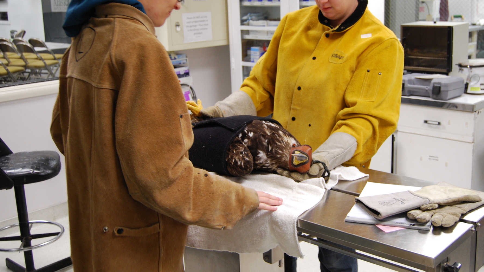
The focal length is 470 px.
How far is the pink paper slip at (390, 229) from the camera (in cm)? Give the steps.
Opposite edges: (375, 225), (406, 228)
Real size ≈ 8.3 cm
Apparent size = sqrt((406 - 375)^2 + (228 - 225)^2) = 31 px
Depth = focal length * real size / apparent size = 470 * 8.3 / 31 = 125.8 cm
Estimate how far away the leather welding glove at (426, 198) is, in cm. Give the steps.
Opposite edges: (365, 209), (474, 192)
Real size ≈ 31.9 cm
Apparent size = sqrt((474 - 365)^2 + (209 - 192)^2) = 110 px
Depth = focal length * real size / apparent size = 470 * 31.9 / 110 = 136.3 cm
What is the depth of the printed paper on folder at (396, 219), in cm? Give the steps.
Opposite edges: (346, 215), (431, 225)
Real size ≈ 24.0 cm
Apparent size = sqrt((431 - 346)^2 + (225 - 215)^2) = 86 px
Depth = focal length * real size / apparent size = 470 * 24.0 / 86 = 131.2 cm
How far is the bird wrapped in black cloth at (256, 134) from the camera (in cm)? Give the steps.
Opposite edges: (191, 120), (312, 152)
Real size ≈ 40.0 cm
Apparent size = sqrt((312 - 191)^2 + (152 - 120)^2) = 125 px
Depth = focal length * real size / apparent size = 470 * 40.0 / 125 = 150.4 cm
